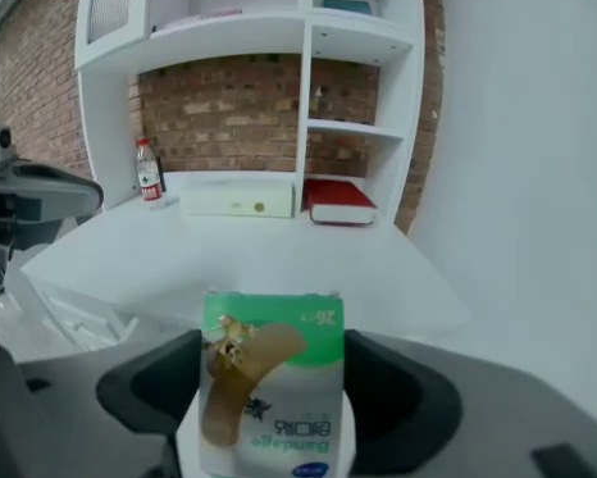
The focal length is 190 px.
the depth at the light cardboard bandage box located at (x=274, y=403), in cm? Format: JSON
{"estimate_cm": 7.1}
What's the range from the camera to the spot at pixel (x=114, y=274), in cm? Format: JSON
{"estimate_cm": 27.2}
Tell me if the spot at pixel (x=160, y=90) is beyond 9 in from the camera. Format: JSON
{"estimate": true}
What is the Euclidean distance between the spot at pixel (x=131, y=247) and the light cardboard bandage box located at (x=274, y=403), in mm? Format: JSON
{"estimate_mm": 471}
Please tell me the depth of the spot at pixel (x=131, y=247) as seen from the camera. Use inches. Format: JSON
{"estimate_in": 13.7}
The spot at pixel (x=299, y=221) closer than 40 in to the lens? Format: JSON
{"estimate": true}
